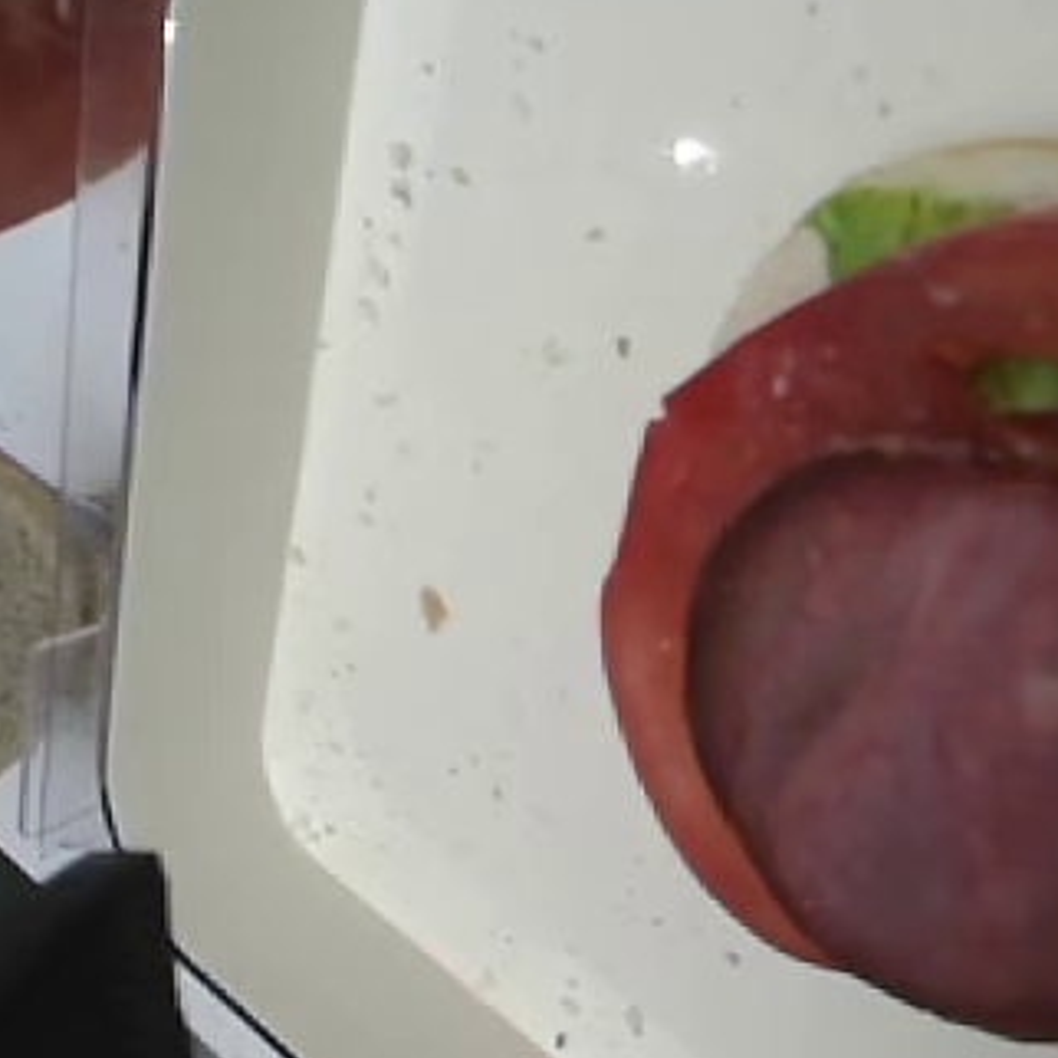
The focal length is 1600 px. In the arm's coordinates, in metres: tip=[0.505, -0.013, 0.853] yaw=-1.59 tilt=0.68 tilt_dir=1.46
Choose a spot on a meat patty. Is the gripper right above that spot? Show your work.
Meat patty: at (990, 734)
Going straight down, the gripper lands at: (961, 813)
Error right in the picture ≈ 0.002 m
Error up in the picture ≈ 0.008 m
Picture right, in the arm's axes = (cos(yaw), sin(yaw)) = (cos(-1.59), sin(-1.59)) = (-0.019, -1.000)
Picture up, in the arm's axes = (-sin(yaw), cos(yaw)) = (1.000, -0.019)
Move = error right × picture right + error up × picture up = 0.002 × (-0.019, -1.000) + 0.008 × (1.000, -0.019) = (0.008, -0.002) m
New position = tip + move = (0.505, -0.013) + (0.008, -0.002) = (0.513, -0.015) m
Length of the move = √(0.008² + (-0.002)²) = 0.008 m
Lined up (within 0.02 m)? 0.008 < 0.02, so yes
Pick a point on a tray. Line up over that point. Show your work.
Tray: at (461, 294)
Going straight down, the gripper lands at: (961, 813)
Error right in the picture ≈ -0.099 m
Error up in the picture ≈ 0.031 m
Picture right, in the arm's axes = (cos(yaw), sin(yaw)) = (cos(-1.59), sin(-1.59)) = (-0.019, -1.000)
Picture up, in the arm's axes = (-sin(yaw), cos(yaw)) = (1.000, -0.019)
Move = error right × picture right + error up × picture up = -0.099 × (-0.019, -1.000) + 0.031 × (1.000, -0.019) = (0.033, 0.098) m
New position = tip + move = (0.505, -0.013) + (0.033, 0.098) = (0.538, 0.085) m
Length of the move = √(0.033² + 0.098²) = 0.103 m
Lined up before moving (within 0.02 m)? 0.103 ≥ 0.02, so no
